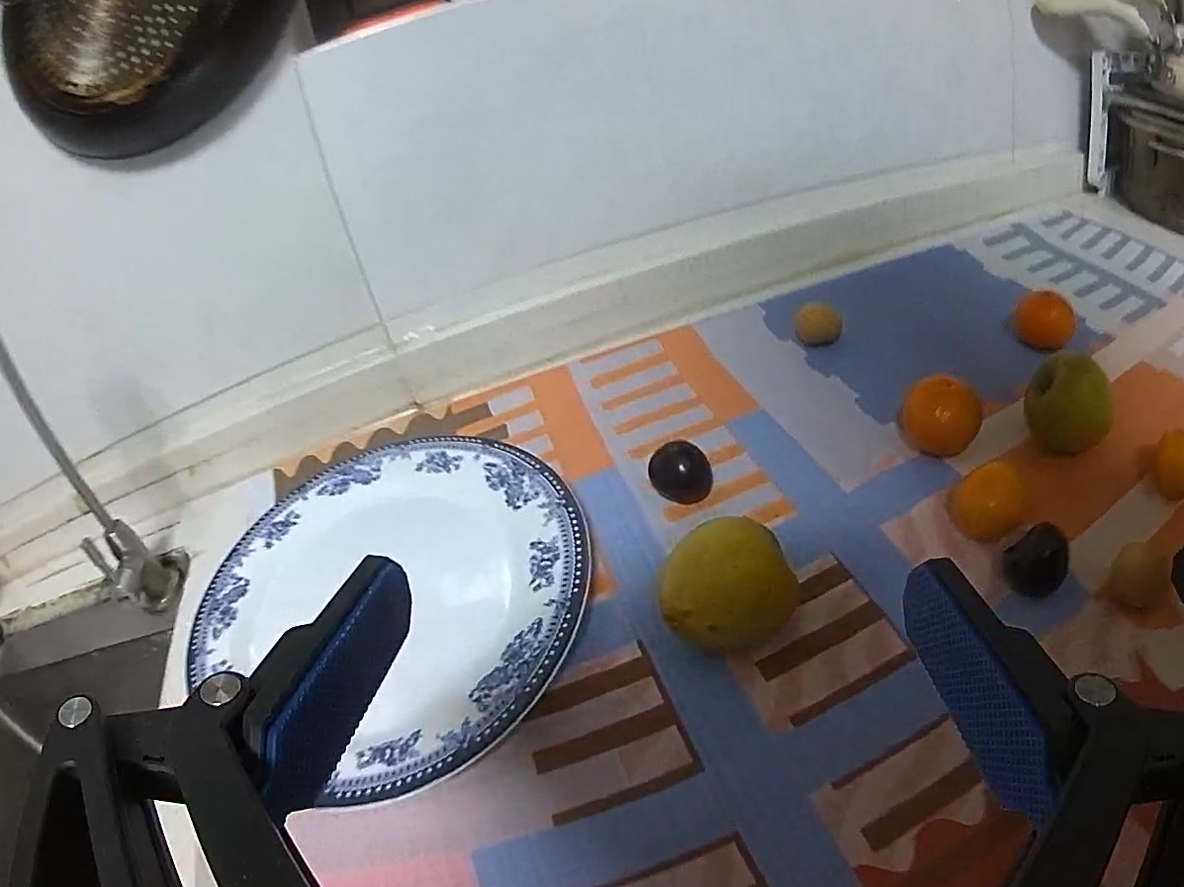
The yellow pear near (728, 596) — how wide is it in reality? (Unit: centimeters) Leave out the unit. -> 4.8
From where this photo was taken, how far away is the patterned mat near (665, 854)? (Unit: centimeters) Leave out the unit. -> 15.1
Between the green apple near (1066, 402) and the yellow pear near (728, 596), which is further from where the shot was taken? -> green apple
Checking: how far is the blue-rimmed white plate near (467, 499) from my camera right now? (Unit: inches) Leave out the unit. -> 11.9
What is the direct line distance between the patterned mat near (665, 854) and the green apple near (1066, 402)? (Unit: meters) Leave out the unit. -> 0.250
